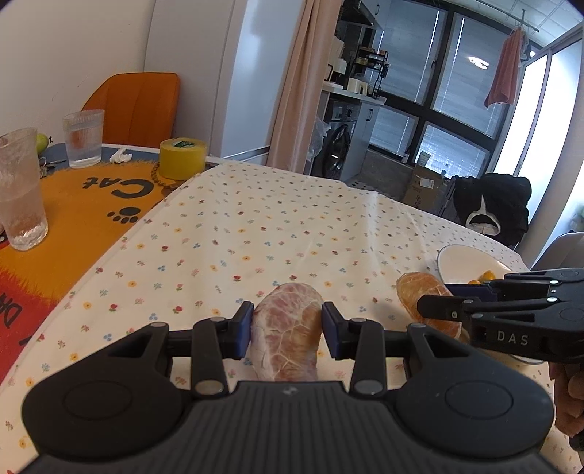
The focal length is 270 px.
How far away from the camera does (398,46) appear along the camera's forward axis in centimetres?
210.6

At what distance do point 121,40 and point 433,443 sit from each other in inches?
52.39

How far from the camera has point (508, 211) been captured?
924mm

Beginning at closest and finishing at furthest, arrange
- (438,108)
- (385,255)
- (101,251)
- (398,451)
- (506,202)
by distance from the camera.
(398,451), (101,251), (385,255), (506,202), (438,108)

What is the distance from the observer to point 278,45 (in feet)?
2.79

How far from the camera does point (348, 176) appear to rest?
2467 mm

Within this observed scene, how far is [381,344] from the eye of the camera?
82 mm

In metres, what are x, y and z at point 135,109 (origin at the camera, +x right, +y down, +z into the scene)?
(-0.581, -0.507, 0.816)

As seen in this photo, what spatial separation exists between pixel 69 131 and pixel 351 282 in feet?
1.71

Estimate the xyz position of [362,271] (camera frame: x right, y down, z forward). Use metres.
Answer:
(0.082, 0.031, 0.294)

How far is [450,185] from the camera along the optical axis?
120.5cm

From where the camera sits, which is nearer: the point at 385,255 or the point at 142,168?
the point at 385,255

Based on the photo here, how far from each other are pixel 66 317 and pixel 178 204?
0.19 metres

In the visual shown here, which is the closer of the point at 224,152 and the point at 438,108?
the point at 224,152

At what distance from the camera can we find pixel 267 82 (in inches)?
36.26

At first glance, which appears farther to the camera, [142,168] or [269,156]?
[269,156]

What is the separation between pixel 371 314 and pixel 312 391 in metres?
0.21

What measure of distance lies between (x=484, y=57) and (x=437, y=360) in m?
3.05

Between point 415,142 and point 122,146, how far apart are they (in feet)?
8.81

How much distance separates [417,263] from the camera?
0.34 meters

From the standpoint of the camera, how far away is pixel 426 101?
2193 mm

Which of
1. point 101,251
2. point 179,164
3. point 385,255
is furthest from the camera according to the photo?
point 179,164

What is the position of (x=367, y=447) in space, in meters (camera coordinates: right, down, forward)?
(0.015, 0.040, 0.040)
